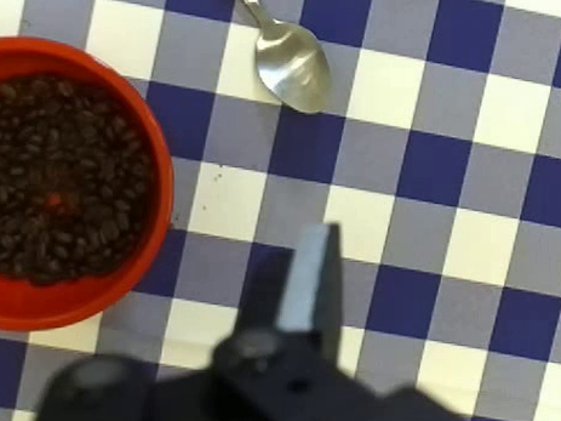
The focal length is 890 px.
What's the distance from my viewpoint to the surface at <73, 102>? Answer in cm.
53.0 centimetres
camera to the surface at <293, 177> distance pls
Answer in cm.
55.5 centimetres
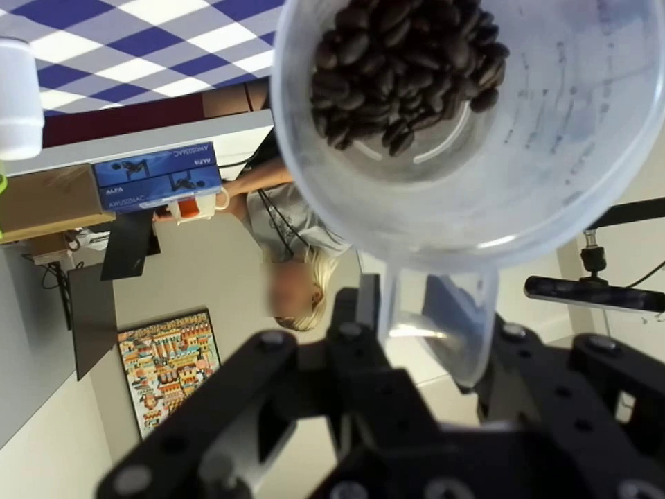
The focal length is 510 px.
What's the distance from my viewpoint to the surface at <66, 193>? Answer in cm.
80.2 centimetres
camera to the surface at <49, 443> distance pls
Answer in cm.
233.3 centimetres
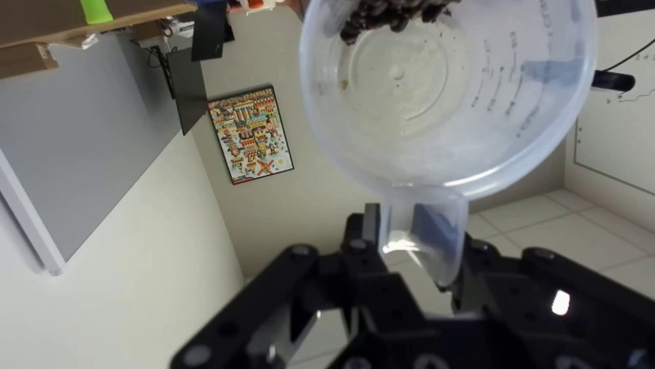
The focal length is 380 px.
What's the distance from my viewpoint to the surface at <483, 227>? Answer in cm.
422.0 centimetres
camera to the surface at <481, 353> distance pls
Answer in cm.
8.6 centimetres
